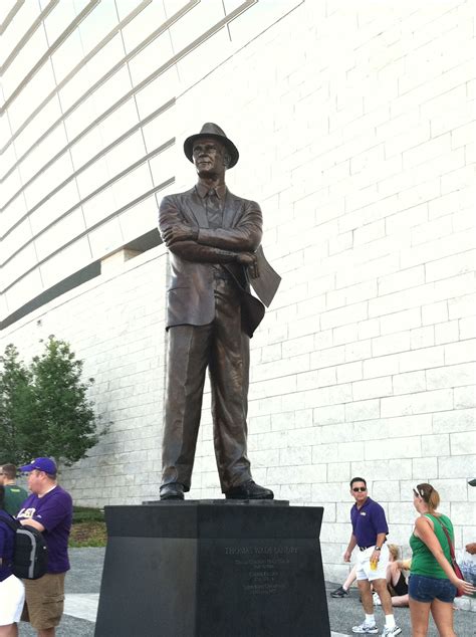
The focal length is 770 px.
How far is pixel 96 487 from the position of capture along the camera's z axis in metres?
23.4

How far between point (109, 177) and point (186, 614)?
24.0 meters

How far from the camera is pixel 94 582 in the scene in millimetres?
12680

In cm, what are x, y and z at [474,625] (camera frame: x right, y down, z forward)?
(300, 389, 974)

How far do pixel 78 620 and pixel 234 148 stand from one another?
19.2 ft

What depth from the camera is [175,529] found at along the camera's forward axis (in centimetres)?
475

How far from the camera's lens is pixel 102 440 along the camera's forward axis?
76.7 feet

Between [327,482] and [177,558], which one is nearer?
[177,558]

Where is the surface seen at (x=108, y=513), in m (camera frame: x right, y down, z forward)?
(-0.88, 1.33, 5.24)

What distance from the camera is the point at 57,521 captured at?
6316 millimetres

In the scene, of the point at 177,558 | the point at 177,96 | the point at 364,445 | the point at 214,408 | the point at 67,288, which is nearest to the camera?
the point at 177,558

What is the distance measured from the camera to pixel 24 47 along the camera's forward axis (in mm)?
34062

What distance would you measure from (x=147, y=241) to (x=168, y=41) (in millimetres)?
6290

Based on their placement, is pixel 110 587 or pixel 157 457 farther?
pixel 157 457

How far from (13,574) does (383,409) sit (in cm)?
863

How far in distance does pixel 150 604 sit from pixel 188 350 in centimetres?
171

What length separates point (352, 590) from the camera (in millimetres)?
12742

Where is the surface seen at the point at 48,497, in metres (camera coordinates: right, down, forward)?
(-1.58, 1.49, 6.39)

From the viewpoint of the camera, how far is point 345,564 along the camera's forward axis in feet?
42.6

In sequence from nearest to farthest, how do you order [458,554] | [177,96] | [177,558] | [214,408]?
[177,558], [214,408], [458,554], [177,96]

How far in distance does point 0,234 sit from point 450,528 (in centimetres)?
3467

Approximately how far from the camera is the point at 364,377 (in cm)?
1327

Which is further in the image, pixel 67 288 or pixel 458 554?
pixel 67 288
